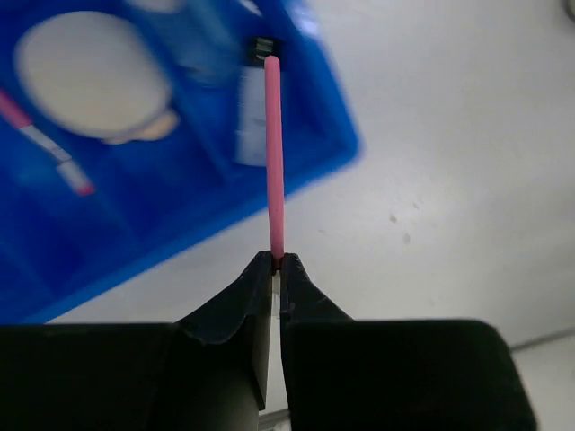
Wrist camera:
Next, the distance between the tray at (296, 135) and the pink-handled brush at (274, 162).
Just about 18.7 cm.

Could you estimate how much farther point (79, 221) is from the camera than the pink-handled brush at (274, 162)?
That's about 19.1 cm.

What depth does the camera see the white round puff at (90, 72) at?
Approximately 22.3 cm.

